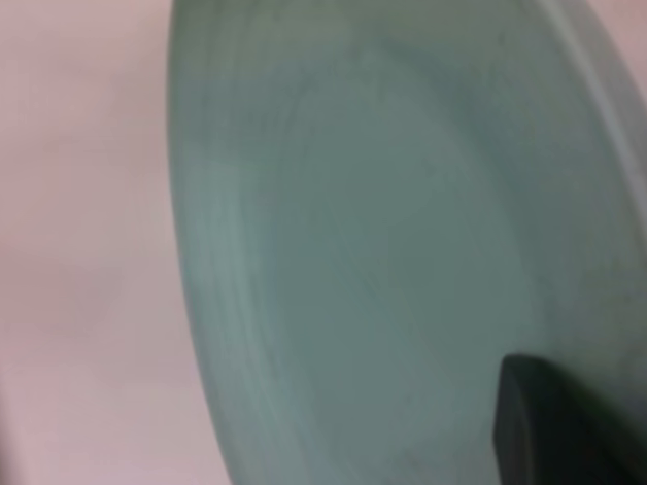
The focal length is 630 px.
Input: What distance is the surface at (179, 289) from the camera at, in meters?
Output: 0.334 meters
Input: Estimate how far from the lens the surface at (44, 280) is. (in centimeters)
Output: 34.5 centimeters
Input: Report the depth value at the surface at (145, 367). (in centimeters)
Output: 32.2 centimeters
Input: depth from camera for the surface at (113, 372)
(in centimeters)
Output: 32.3 centimeters
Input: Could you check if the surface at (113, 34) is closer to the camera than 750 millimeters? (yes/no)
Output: yes
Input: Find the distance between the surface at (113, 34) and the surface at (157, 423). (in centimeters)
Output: 24.6 centimeters
